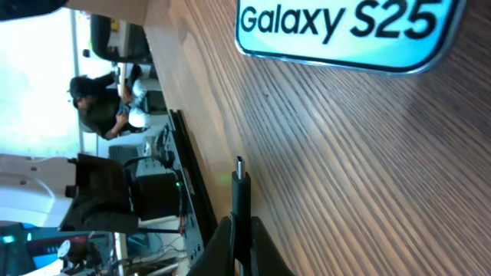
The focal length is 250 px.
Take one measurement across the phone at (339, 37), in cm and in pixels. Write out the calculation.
Actual size ~ 6.7 cm
Edges: (235, 37), (454, 37)
Size in the image = 454 - 235 = 219 px
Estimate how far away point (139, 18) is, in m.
0.639
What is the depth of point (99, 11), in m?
0.573
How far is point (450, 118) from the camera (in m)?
0.112
